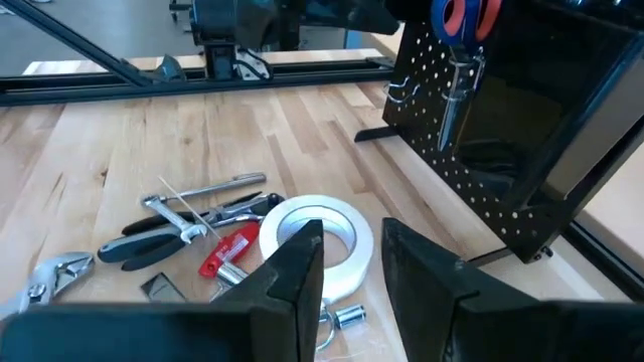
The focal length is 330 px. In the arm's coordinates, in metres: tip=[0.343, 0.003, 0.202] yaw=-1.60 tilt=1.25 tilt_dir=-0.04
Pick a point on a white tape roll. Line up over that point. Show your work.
White tape roll: pixel (358, 239)
Spot straight below the gripper: below the image
Error right in the image: about 0.034 m
Error up in the image: about 0.139 m
Image right, in the arm's axes = (cos(yaw), sin(yaw)) = (cos(-1.60), sin(-1.60)) = (-0.029, -1.000)
Image up, in the arm's axes = (-sin(yaw), cos(yaw)) = (1.000, -0.029)
Move = error right * image right + error up * image up = 0.034 * (-0.029, -1.000) + 0.139 * (1.000, -0.029) = (0.138, -0.038) m
Goal = tip + move = (0.343, 0.003) + (0.138, -0.038) = (0.481, -0.035) m
Distance to move = sqrt(0.138^2 + (-0.038)^2) = 0.143 m
Lined up before moving (within 0.02 m)? 0.143 >= 0.02, so no
